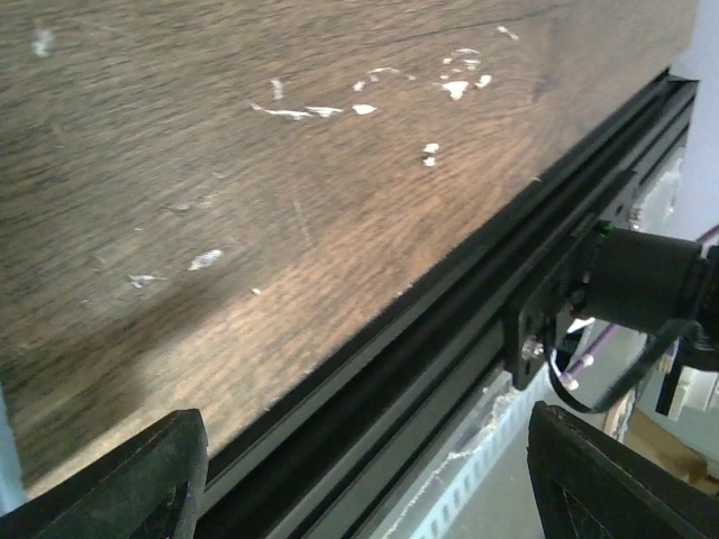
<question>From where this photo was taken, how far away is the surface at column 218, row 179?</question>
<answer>The camera is separated from the surface at column 218, row 179 by 0.104 meters.</answer>
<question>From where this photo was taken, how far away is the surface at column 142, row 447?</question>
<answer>The camera is separated from the surface at column 142, row 447 by 0.074 meters.</answer>
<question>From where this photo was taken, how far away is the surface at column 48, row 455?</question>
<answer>The camera is separated from the surface at column 48, row 455 by 0.092 meters.</answer>
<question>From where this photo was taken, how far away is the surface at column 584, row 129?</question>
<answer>The camera is separated from the surface at column 584, row 129 by 0.266 meters.</answer>
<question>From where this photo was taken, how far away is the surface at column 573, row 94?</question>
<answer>The camera is separated from the surface at column 573, row 94 by 0.240 meters.</answer>
